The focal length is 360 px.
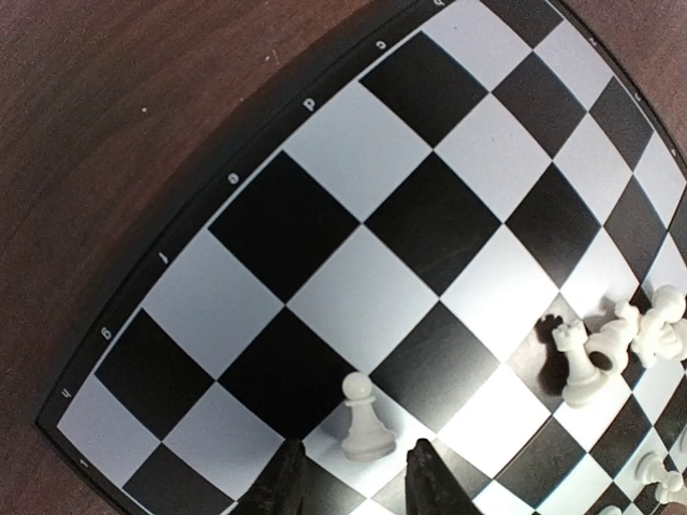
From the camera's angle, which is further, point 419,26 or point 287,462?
point 419,26

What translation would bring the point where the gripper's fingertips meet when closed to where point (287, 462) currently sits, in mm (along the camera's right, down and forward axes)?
(-17, -6, -15)

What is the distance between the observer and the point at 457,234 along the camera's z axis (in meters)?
0.10

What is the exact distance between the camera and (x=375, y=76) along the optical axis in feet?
0.33

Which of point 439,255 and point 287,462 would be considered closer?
point 287,462

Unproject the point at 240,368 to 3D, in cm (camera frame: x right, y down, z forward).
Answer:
(-3.3, 2.9, 9.9)

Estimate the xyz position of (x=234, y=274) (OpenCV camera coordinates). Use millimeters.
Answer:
(-34, 2, 99)

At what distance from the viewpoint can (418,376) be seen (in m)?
0.10

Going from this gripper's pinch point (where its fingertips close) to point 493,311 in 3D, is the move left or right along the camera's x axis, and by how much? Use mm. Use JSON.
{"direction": "right", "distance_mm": 42}

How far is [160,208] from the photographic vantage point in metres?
0.11

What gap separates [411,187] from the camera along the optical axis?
0.10 metres

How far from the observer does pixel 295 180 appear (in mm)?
100

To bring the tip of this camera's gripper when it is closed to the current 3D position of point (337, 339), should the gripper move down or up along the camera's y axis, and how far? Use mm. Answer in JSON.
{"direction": "up", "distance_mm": 32}

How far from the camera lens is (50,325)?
107 mm

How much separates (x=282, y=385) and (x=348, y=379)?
0.02 metres

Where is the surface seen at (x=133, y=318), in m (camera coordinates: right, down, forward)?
(-0.067, 0.015, 0.096)

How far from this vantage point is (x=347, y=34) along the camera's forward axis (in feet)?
0.38

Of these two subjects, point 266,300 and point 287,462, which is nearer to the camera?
point 287,462

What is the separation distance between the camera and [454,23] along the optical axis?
4.11 inches

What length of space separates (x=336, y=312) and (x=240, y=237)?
0.113ft

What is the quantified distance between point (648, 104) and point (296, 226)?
6.46 inches

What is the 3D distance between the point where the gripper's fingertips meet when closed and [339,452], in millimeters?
12

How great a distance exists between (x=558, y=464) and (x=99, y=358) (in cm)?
17.0

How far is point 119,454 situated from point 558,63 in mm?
215

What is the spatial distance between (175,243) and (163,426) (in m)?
0.06
